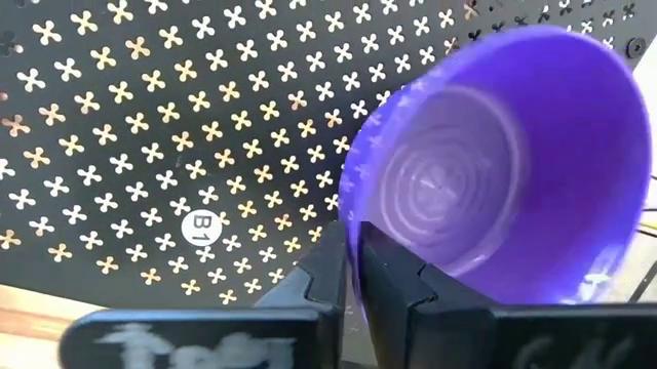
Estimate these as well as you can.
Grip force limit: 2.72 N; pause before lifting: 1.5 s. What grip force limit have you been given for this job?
2.72 N

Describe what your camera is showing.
A gripper's dark fingers are at the rim of a purple cup or bowl, in front of a black panel covered in cross-shaped holes.

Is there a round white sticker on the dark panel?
Yes, there is.

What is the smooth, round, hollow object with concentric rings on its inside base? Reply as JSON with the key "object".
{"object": "purple cup or bowl"}

Which of these two is further from the camera: the spot at (249, 135), the spot at (492, 259)?
The spot at (492, 259).

From the camera's point of view, is the purple mini bowl at (493, 175) more than 7 centimeters away?
Yes.

